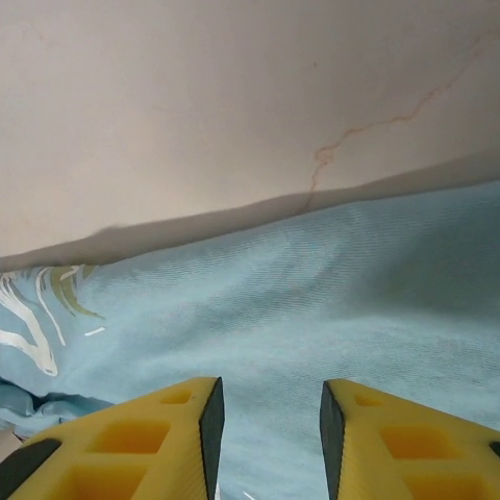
lateral delta fingertips to the blue cloth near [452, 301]
Tell me briefly. Answer: Just about 4.2 centimeters right.
From the tips of the fingers, how far forward along the approach axis is the blue cloth? Answer in a sentence. Answer: The blue cloth is 1.1 centimeters ahead.
State the up/down offset of the blue cloth from the gripper's pointing line in the tool frame. Tell me briefly. Answer: 1.9 centimeters up in the tool frame.
